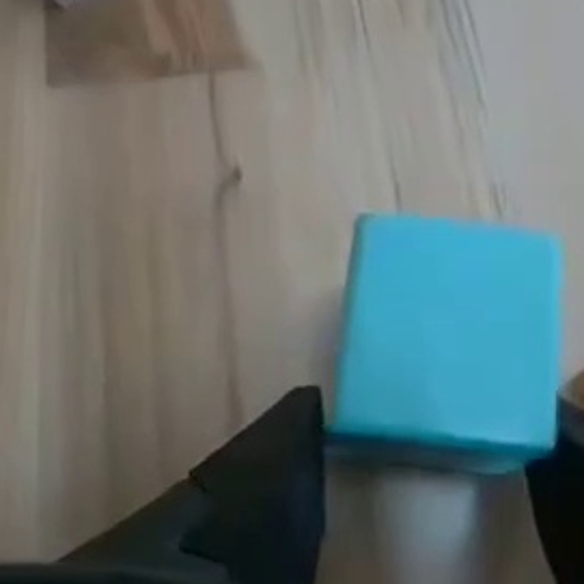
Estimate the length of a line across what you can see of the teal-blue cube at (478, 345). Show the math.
Actual span ≈ 2.9 cm
Endpoints: (343, 331), (557, 354)
Span in the image = √((557 - 343)² + (354 - 331)²) = 215 px
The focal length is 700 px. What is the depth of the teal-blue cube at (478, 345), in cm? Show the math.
Distance = focal length · actual span / span in the image = 700 · 2.9 / 215 = 9.4 cm
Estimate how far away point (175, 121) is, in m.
0.136
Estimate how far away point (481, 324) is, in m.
0.094
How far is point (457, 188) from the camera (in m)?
0.133
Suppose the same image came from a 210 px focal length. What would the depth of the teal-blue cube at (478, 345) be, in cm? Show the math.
Distance = focal length · actual span / span in the image = 210 · 2.9 / 215 = 2.8 cm
